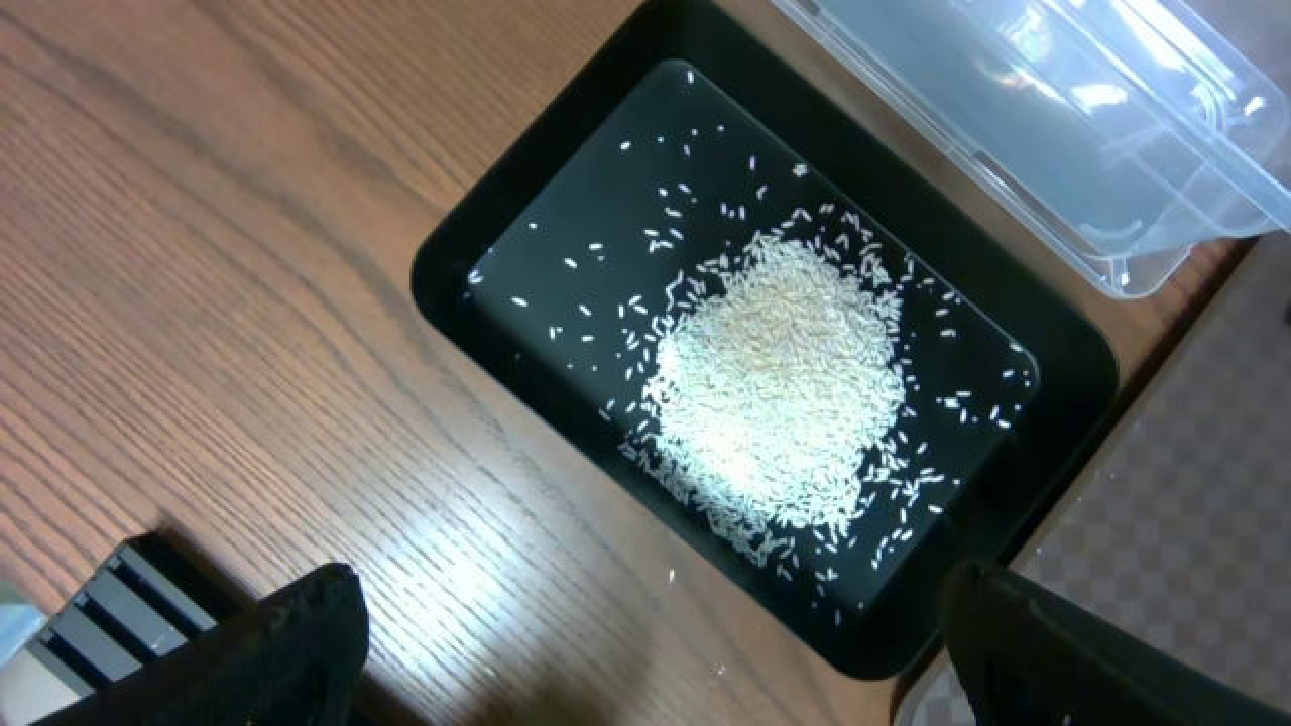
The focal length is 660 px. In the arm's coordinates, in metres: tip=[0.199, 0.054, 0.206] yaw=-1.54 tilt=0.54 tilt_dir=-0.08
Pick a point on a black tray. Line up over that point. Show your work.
Black tray: at (678, 71)
Spot straight below the gripper: (618, 472)
Gap right in the picture ≈ 0.027 m
Gap up in the picture ≈ 0.195 m
Picture right, in the arm's axes = (cos(yaw), sin(yaw)) = (cos(-1.54), sin(-1.54)) = (0.031, -1.000)
Picture up, in the arm's axes = (-sin(yaw), cos(yaw)) = (1.000, 0.031)
Move = gap right × picture right + gap up × picture up = 0.027 × (0.031, -1.000) + 0.195 × (1.000, 0.031) = (0.196, -0.021) m
Goal = tip + move = (0.199, 0.054) + (0.196, -0.021) = (0.395, 0.033) m
Distance to move = √(0.196² + (-0.021)²) = 0.197 m
Lined up before the move (within 0.02 m)? 0.197 ≥ 0.02, so no
